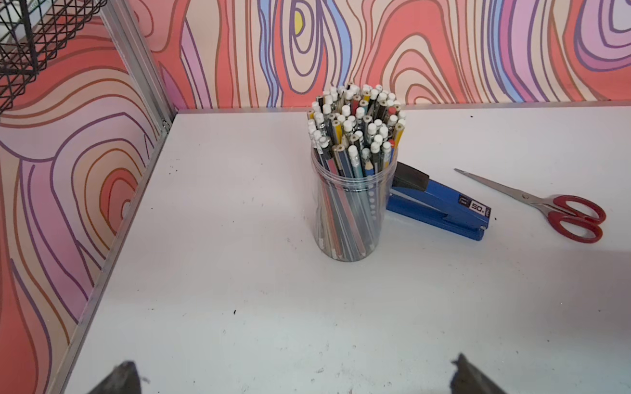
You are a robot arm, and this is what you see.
Operator: Give me the difference in range between the point at column 178, row 157 and the point at column 298, row 288, the first being farther. (Unit: m)
Robot: Approximately 0.135 m.
Operator: what is distance of the point at column 147, row 58 to the camera
(Unit: m)
Robot: Estimated at 0.522 m.
Operator: Estimate the distance from the camera to the point at column 207, row 364. (Unit: m)
Robot: 0.340 m, roughly.
Operator: Depth estimate for the point at column 592, row 273, please. (Unit: m)
Robot: Approximately 0.400 m.
Operator: How far does the camera sit from the point at column 235, row 126 in m?
Robot: Somewhere near 0.566 m.
